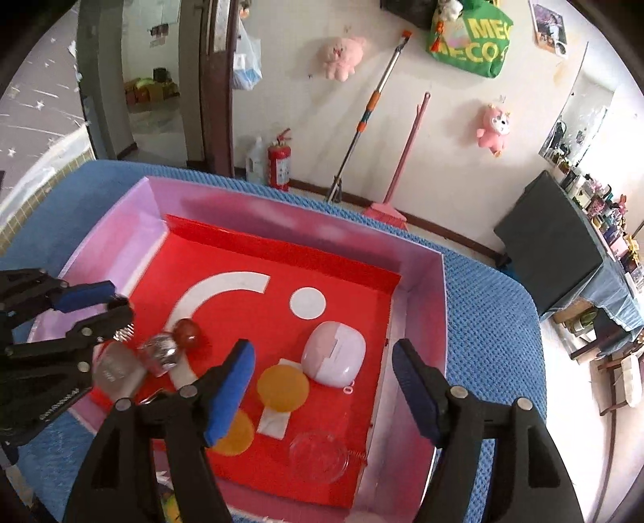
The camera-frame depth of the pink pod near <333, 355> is 178 mm.
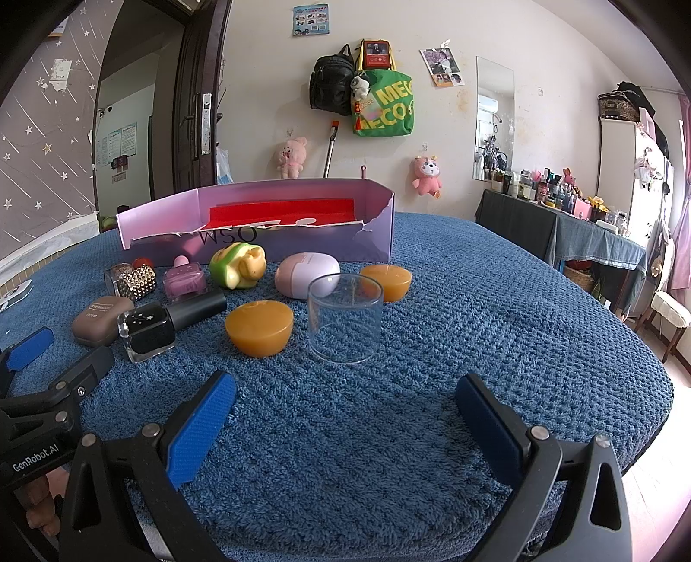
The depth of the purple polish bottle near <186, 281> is 177 mm.
